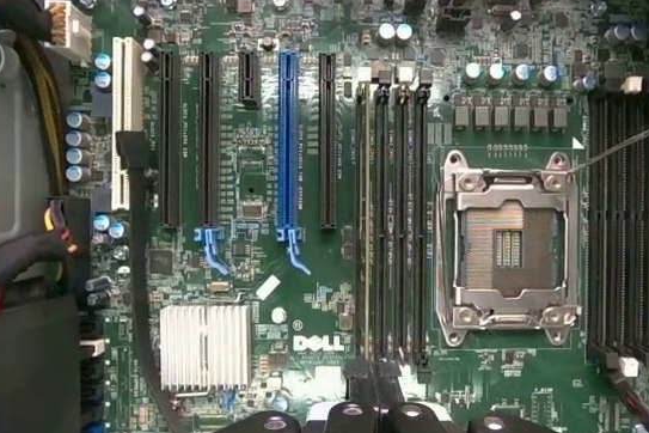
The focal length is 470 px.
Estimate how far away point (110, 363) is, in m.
0.24
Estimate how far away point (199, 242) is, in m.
0.25
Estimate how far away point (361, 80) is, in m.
0.23
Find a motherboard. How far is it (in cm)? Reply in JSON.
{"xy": [372, 193], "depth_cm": 24.6}
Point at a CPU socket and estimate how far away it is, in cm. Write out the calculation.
Location: (508, 247)
Edge pixels: (507, 170), (507, 329)
Span in the image = 329 - 170 = 159 px
Physical span: about 8.3 cm
Distance = focal length * physical span / span in the image = 470 * 8.3 / 159 = 24.5 cm
